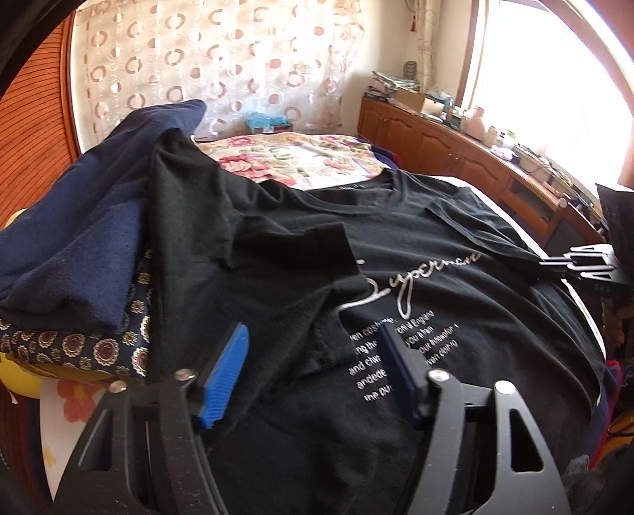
- depth to the spot at (409,145): 1510 mm
- the spot at (291,255) camera range: 194 mm
- Euclidean the spot at (220,96)–the spot at (183,75): 361 mm
- the spot at (436,248) observed depth: 237 mm
- farther target (the spot at (468,327), the spot at (183,75)): The spot at (183,75)
